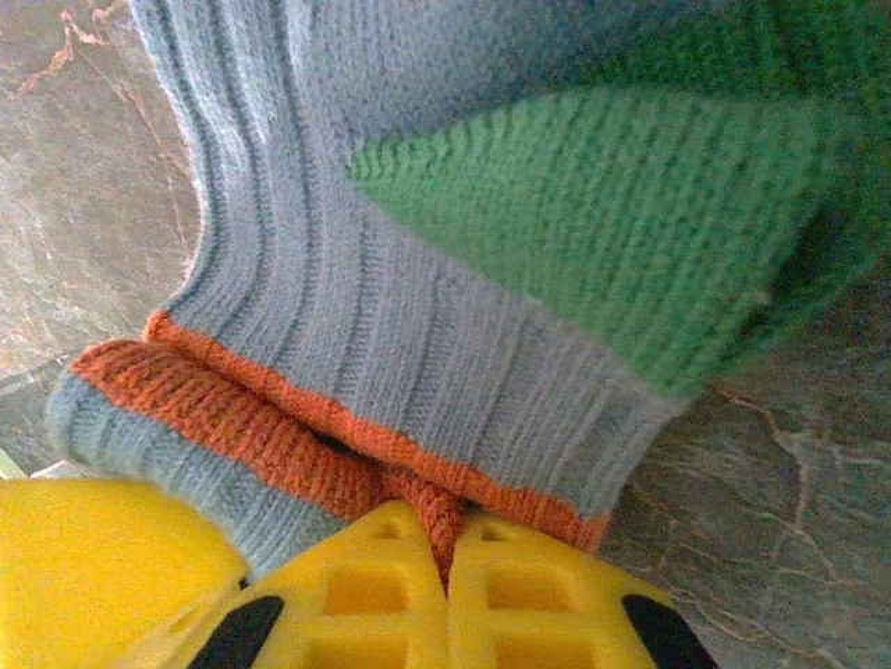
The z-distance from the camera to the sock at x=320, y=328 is 8 cm.
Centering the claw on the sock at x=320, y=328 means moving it 2 cm left and 4 cm up.
